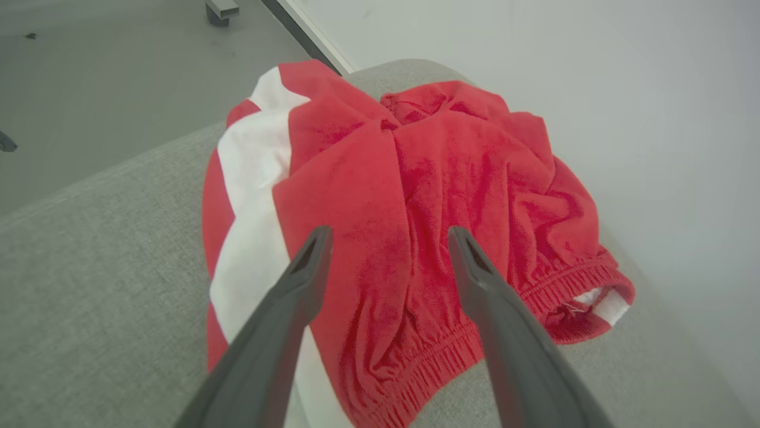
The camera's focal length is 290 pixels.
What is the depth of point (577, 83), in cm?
34.3
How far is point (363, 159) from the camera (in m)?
0.129
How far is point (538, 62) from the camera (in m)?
0.357
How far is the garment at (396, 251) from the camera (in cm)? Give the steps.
Actual span ≈ 21.3 cm
Opposite edges: (203, 224), (631, 285)
Span in the image = √((631 - 203)² + (285 - 224)²) = 432 px
Depth = focal length × actual span / span in the image = 290 × 21.3 / 432 = 14.3 cm
